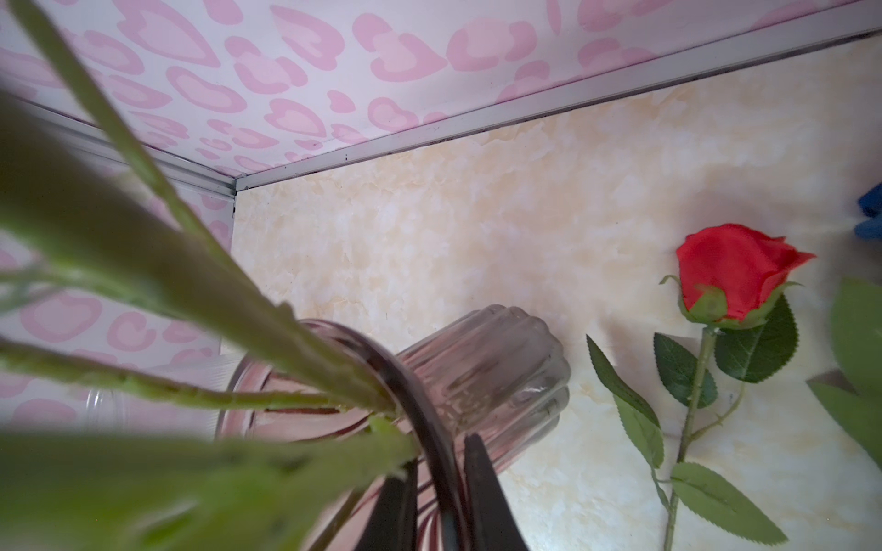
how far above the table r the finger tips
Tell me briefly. The drop is 19.1 centimeters.
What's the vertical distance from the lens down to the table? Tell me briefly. The camera is at 27.8 centimeters.
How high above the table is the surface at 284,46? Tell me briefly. Its height is 12.9 centimeters.
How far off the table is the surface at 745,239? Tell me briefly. Its height is 5.0 centimeters.
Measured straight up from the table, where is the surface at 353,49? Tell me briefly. Its height is 10.0 centimeters.
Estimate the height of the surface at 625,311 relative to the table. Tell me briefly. It's 0.0 centimeters up.
